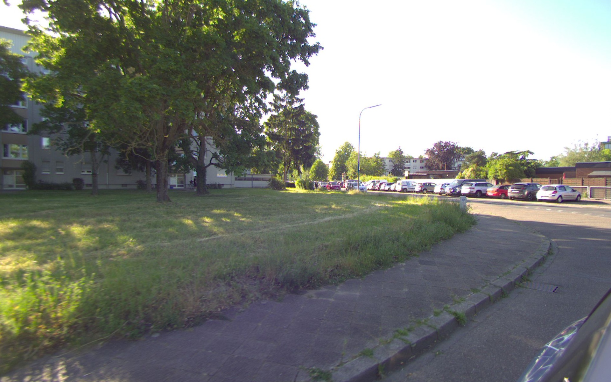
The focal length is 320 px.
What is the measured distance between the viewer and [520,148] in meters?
43.5

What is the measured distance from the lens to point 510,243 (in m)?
7.49

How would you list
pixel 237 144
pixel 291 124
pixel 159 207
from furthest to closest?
pixel 291 124, pixel 237 144, pixel 159 207

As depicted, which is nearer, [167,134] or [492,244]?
[492,244]

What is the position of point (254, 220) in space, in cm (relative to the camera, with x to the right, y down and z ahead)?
(-137, 93, 928)

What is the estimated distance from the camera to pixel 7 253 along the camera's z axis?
522 cm

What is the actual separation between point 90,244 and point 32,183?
114ft

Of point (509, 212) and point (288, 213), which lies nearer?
point (288, 213)

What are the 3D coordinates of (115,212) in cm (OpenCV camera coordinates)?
(-653, 85, 1113)

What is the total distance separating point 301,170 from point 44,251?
43228mm

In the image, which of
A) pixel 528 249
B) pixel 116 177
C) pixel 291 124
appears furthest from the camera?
pixel 291 124

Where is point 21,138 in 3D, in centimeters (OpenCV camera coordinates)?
(-2995, -500, 3385)

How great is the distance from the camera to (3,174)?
33.2 meters

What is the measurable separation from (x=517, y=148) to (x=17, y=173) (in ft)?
202

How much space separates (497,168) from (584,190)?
9.68m

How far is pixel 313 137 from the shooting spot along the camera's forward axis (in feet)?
167

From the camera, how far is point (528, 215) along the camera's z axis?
576 inches

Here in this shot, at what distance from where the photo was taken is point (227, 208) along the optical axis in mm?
12814

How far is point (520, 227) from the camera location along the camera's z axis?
10080mm

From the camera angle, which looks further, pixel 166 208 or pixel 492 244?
pixel 166 208

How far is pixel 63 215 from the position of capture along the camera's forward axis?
1014 centimetres

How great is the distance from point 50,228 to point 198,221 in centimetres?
349

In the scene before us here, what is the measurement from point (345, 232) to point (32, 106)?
4152cm
